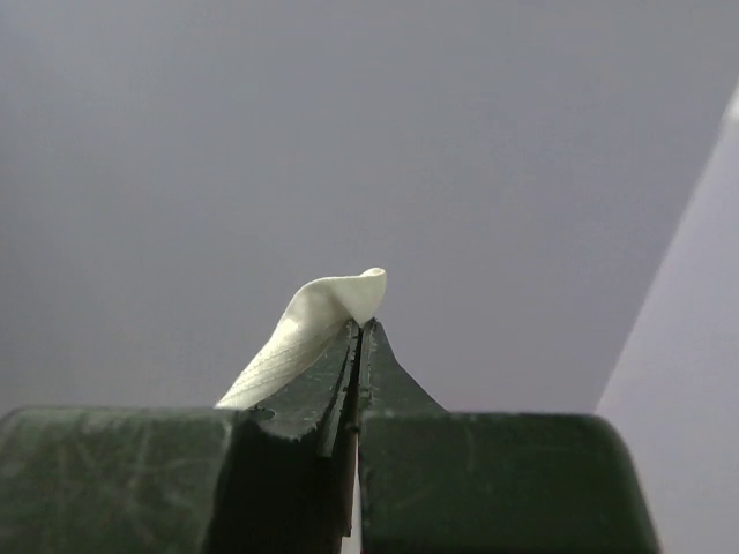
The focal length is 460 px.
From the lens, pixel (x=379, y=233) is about 696 millimeters away.
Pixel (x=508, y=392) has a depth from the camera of 735 millimeters.
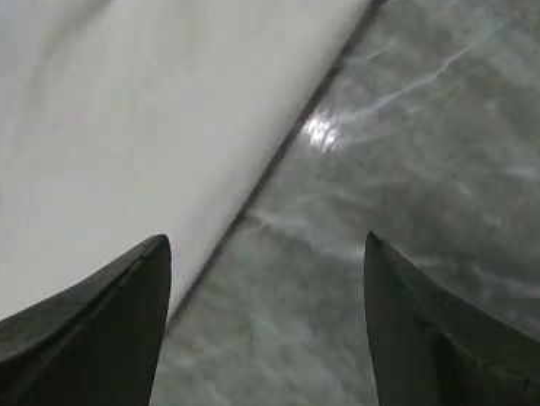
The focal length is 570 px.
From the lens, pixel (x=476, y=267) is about 172 millimeters away.
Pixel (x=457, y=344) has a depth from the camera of 79 millimeters.
